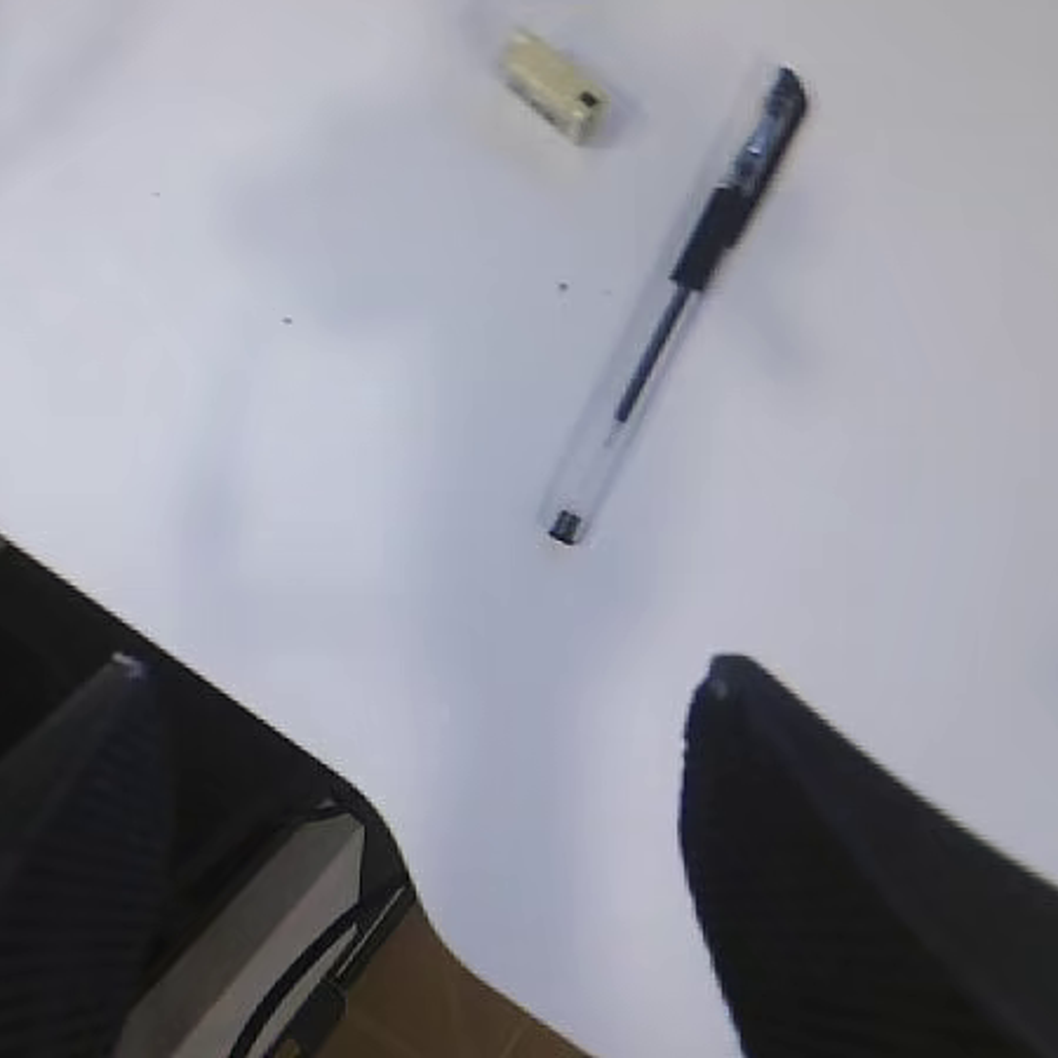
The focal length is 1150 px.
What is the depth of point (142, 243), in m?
0.35
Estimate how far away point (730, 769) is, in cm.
10.3
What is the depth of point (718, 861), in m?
0.11
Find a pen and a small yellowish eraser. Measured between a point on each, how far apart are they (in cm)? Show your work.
Pen: pixel (734, 201), depth: about 33.3 cm
Small yellowish eraser: pixel (541, 76), depth: about 32.4 cm
Offset across the image: about 6.5 cm
Depth offset = 33.3 - 32.4 = 0.9 cm
Distance = sqrt(offset across the image^2 + depth offset^2) = sqrt(6.5^2 + 0.9^2) = 6.6 cm
